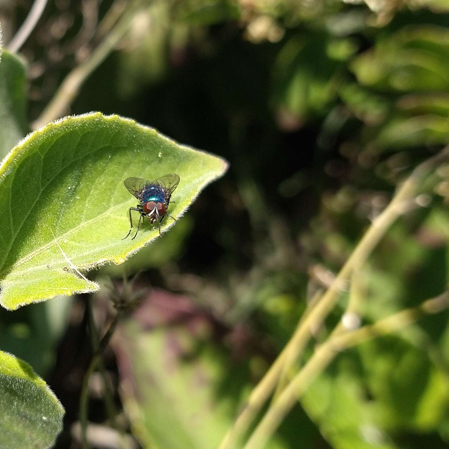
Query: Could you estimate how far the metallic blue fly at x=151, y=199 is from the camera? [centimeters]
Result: 12.1 cm.
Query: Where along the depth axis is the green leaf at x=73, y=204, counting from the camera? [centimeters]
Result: 10.5 cm.
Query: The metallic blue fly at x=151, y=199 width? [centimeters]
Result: 0.9 cm.
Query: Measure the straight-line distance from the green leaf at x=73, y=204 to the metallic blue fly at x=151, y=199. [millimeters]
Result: 18 mm.
